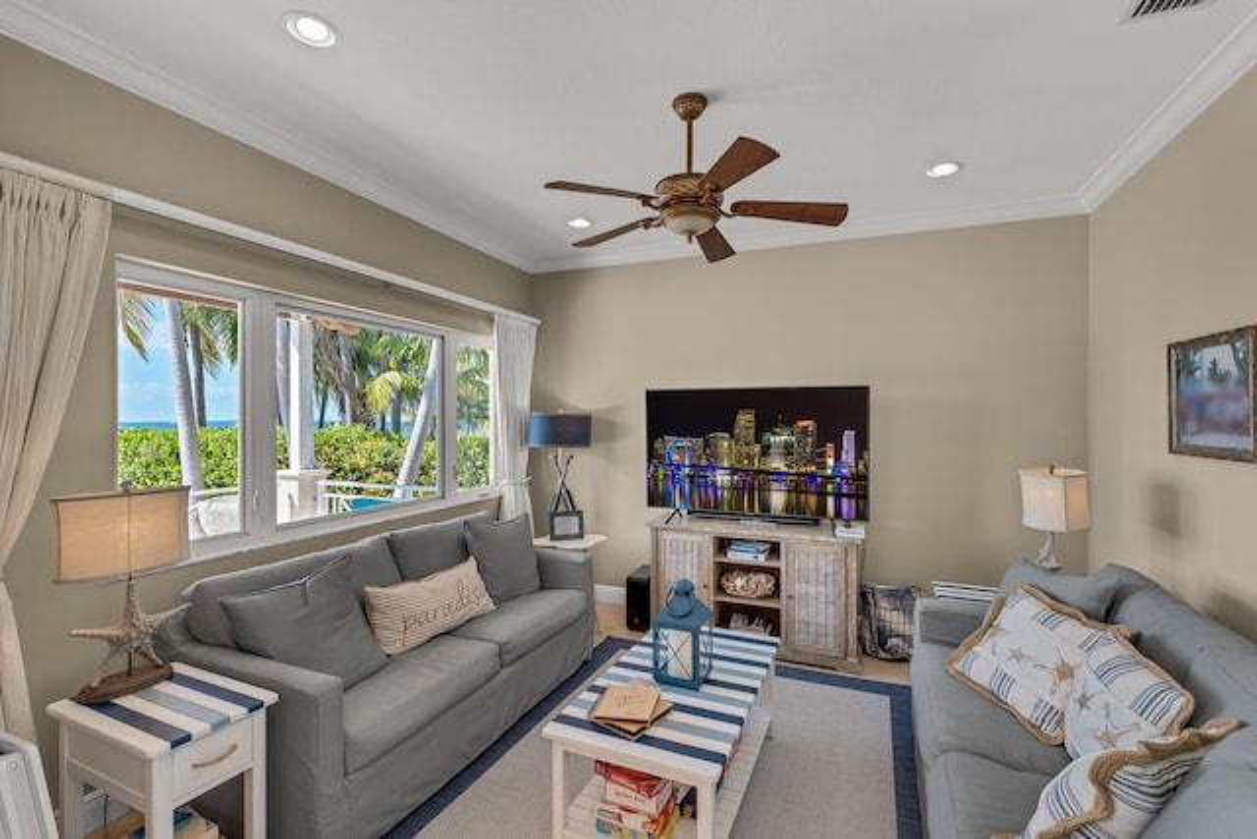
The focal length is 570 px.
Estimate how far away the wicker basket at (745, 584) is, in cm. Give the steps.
Opposite edges: (719, 582), (777, 586)
Physical size: about 37.9 cm
Size in pixels = sqrt((777 - 719)^2 + (586 - 582)^2) = 58 px
Distance = focal length * physical size / size in pixels = 570 * 37.9 / 58 = 372.5 cm
